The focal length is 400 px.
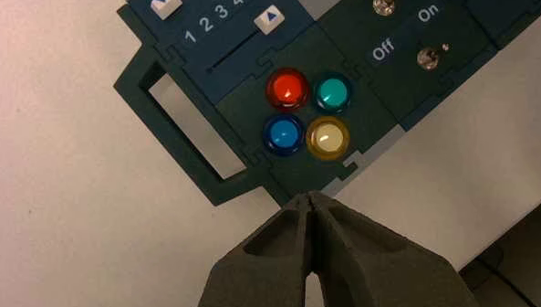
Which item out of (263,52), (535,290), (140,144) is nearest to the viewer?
(263,52)

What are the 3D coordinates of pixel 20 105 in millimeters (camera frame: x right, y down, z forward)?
(-234, -45, 374)

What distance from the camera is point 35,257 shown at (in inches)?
15.03

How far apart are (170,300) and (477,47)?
0.353 meters

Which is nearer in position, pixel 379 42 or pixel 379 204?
pixel 379 42

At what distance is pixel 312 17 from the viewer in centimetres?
29.3

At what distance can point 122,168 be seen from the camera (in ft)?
1.245

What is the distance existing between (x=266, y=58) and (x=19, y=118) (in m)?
0.250

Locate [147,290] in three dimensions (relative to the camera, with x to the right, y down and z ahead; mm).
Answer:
(-118, 131, 387)

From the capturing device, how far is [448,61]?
0.298 m

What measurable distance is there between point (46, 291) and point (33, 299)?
0.015m

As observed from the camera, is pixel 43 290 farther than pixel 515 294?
No

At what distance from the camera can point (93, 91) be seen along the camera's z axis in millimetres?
375

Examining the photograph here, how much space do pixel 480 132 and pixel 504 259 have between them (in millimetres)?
311

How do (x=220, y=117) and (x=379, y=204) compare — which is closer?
(x=220, y=117)

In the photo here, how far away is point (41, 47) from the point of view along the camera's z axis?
0.372 metres

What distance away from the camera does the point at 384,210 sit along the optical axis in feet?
1.275

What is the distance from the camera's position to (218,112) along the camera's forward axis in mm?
296

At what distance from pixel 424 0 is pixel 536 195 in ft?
0.796

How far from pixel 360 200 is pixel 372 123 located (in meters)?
0.114

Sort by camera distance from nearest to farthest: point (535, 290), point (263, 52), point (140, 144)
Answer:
point (263, 52)
point (140, 144)
point (535, 290)

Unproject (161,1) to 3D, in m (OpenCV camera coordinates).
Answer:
(-0.077, -0.107, 0.276)

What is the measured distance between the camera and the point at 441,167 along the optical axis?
387 millimetres
